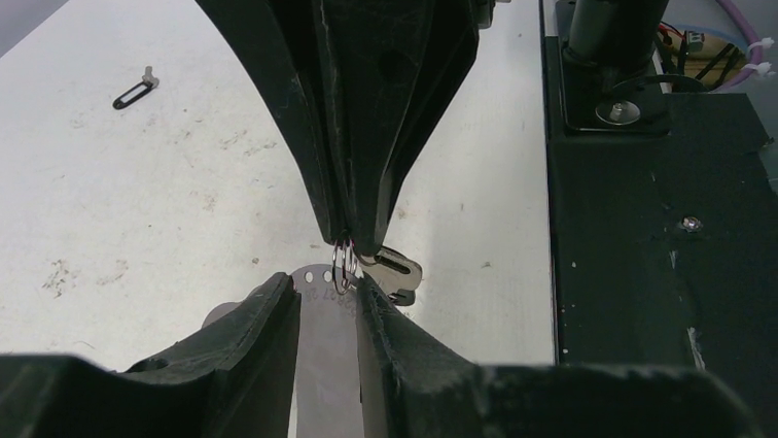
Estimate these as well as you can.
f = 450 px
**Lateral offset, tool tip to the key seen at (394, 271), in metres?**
0.026 metres right

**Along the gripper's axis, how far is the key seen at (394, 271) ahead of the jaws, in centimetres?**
approx. 1.4 centimetres

